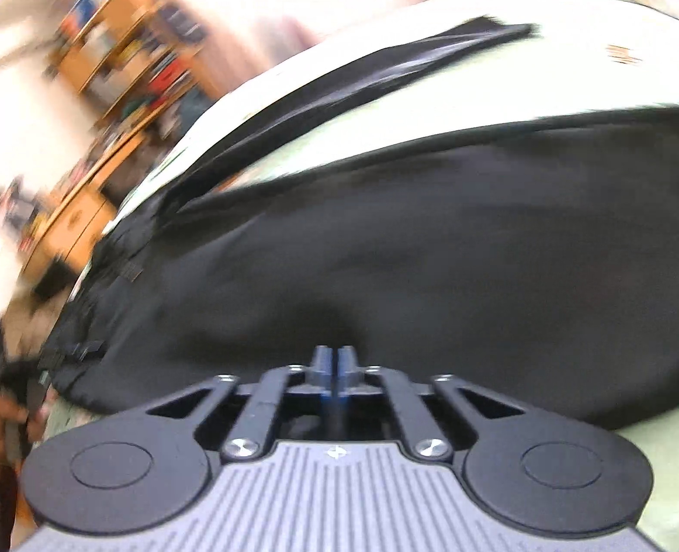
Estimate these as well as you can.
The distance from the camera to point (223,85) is 1985 millimeters.
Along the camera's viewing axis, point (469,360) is 132 millimeters out.
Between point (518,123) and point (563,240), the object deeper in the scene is point (518,123).
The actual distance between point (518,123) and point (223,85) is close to 2419 millimeters.
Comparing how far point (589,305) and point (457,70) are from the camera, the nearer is point (589,305).
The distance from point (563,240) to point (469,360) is 82 millimeters.
